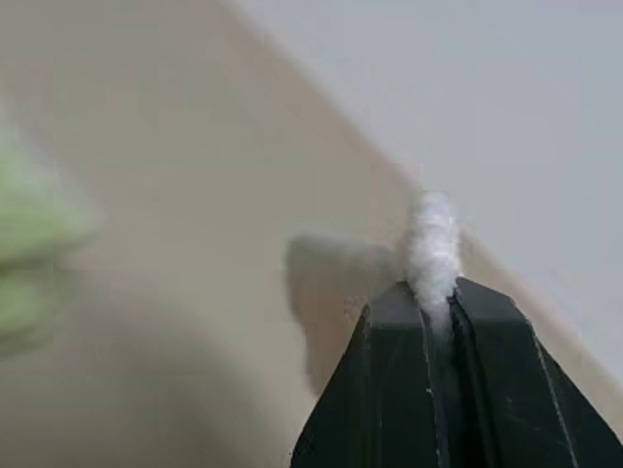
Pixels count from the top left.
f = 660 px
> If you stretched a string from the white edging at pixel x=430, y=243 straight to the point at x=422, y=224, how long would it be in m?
0.010
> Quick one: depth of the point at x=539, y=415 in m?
0.064
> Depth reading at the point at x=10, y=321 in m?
0.195
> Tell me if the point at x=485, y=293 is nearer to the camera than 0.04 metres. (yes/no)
No
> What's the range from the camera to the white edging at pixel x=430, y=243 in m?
0.091
